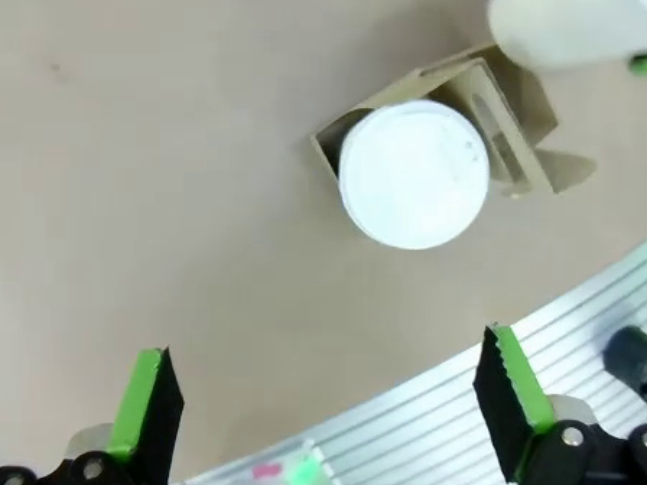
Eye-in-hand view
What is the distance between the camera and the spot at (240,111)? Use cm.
45.8 cm
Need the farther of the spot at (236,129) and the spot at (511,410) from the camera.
the spot at (236,129)
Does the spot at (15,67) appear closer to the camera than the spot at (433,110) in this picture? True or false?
false
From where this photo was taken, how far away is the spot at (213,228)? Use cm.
47.5 cm
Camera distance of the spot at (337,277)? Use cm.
49.0 cm
